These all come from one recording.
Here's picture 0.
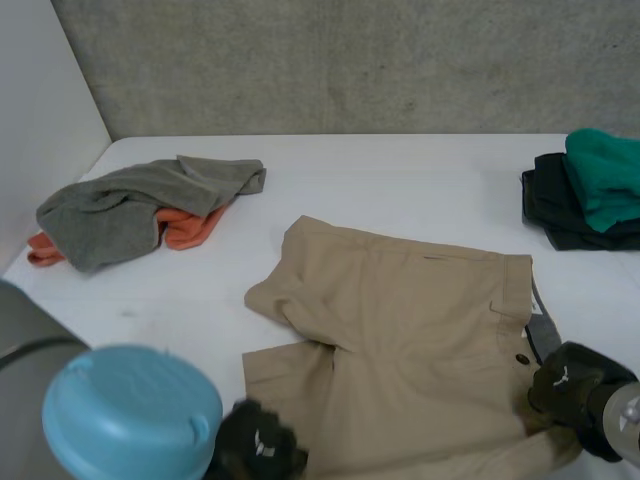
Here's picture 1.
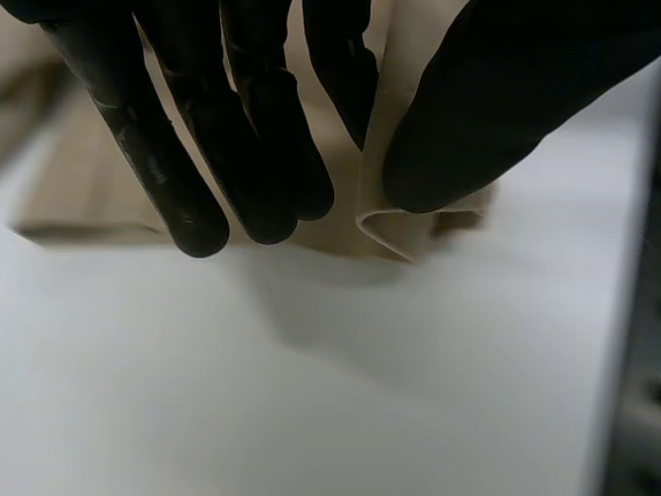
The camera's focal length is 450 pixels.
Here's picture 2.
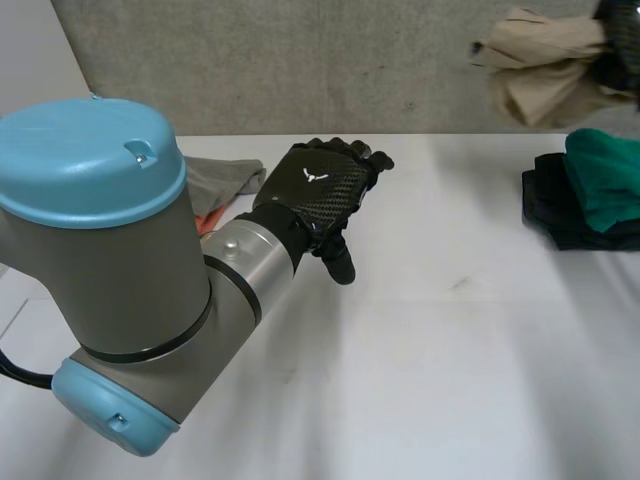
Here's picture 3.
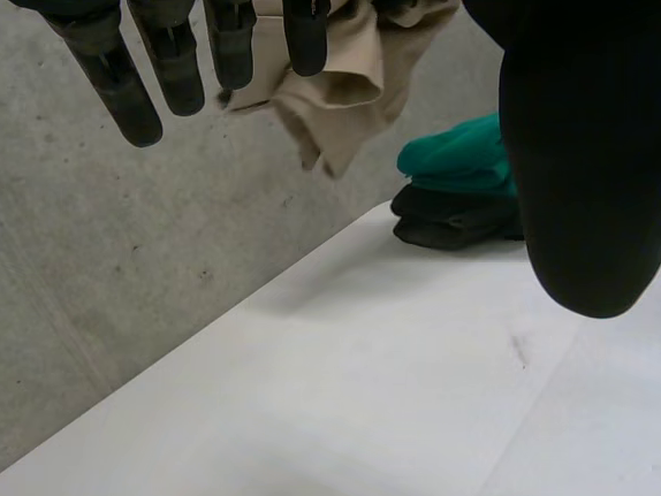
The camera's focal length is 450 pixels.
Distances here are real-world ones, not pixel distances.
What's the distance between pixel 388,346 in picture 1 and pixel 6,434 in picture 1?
19.0 cm
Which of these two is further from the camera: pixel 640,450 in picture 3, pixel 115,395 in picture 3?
Pixel 115,395 in picture 3
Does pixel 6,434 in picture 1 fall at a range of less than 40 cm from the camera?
Yes
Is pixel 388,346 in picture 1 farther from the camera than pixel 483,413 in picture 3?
No
